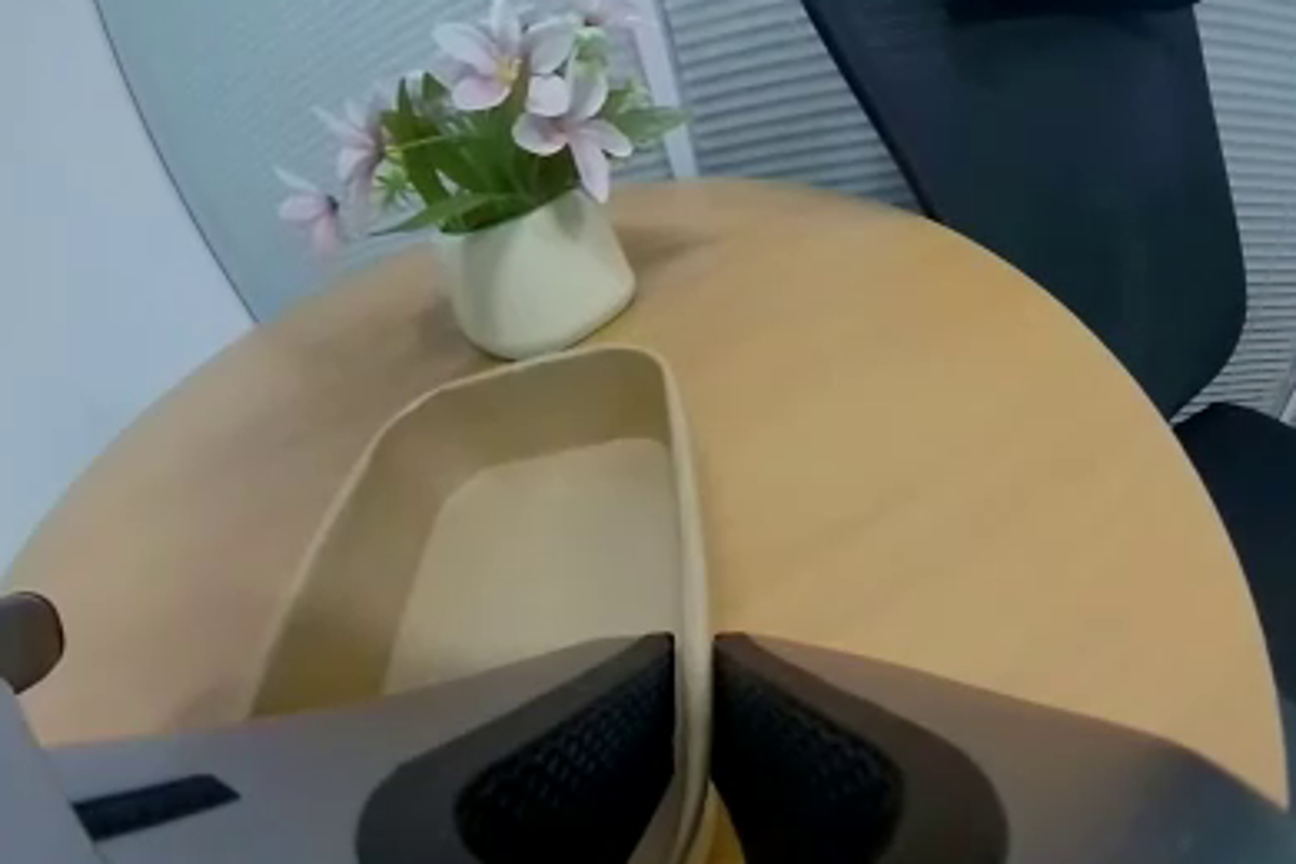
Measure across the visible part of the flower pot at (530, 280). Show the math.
Real size ~ 10.2 cm
Edges: (454, 307), (624, 249)
Size in the image = sqrt((624 - 454)**2 + (307 - 249)**2) = 180 px
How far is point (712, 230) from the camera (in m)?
0.369
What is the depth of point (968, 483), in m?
0.146
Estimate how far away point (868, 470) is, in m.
0.160
